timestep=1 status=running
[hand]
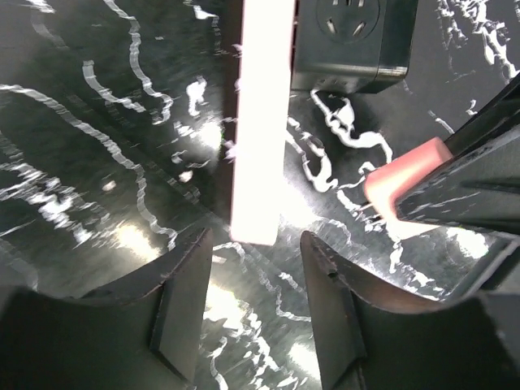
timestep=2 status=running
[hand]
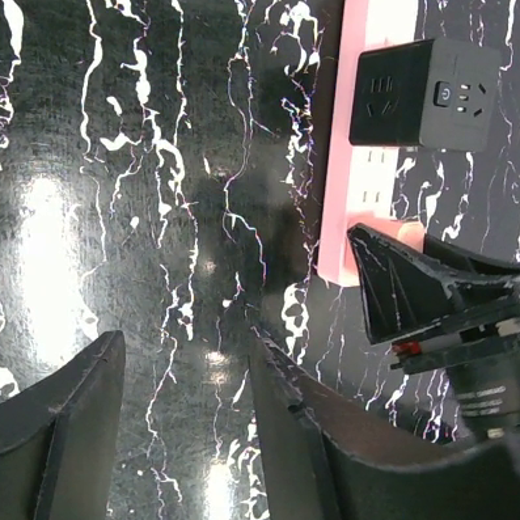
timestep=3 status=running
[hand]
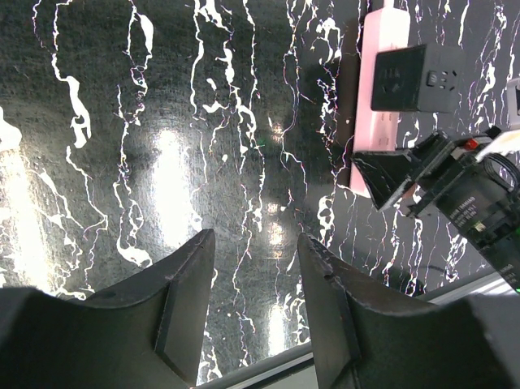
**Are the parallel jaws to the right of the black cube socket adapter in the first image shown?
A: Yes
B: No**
B

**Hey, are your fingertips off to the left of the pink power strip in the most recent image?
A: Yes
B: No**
A

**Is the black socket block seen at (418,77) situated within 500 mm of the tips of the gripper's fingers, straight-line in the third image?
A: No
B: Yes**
B

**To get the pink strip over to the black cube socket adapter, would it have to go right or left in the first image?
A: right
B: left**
A

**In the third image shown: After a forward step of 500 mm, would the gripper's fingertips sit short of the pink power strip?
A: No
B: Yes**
A

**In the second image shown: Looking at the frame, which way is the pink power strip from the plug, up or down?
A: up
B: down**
A

